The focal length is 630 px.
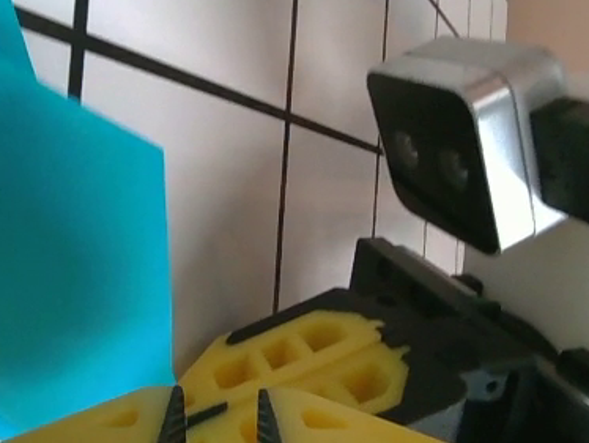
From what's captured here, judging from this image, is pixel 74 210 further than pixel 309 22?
No

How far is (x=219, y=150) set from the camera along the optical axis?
17.4 centimetres

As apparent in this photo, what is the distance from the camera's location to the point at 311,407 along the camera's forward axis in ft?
0.277

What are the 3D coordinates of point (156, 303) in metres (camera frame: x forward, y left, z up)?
(0.145, 0.033, -0.019)

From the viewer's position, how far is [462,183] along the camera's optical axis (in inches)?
5.62

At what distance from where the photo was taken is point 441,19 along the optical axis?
1.325 feet

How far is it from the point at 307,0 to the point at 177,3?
0.082 m

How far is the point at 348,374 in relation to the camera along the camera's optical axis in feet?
0.469

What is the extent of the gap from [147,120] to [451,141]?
6.9 centimetres

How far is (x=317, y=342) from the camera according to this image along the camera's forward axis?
161 mm

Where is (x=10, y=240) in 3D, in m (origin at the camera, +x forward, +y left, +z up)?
(0.107, 0.051, -0.004)

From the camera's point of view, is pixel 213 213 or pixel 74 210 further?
pixel 213 213

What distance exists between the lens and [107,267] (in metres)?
0.129

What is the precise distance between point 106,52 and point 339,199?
5.79 inches

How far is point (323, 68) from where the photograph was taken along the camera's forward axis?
0.238 m

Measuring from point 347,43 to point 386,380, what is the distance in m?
0.160

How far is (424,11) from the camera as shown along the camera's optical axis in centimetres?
36.7

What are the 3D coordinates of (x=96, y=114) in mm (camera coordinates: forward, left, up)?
(122, 40, 22)

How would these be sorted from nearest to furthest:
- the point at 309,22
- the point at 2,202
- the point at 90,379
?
the point at 2,202
the point at 90,379
the point at 309,22

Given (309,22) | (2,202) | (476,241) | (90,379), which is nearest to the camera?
(2,202)

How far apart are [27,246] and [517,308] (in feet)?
0.399

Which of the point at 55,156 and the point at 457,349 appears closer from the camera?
the point at 55,156

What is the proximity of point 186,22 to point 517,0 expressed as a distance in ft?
2.180
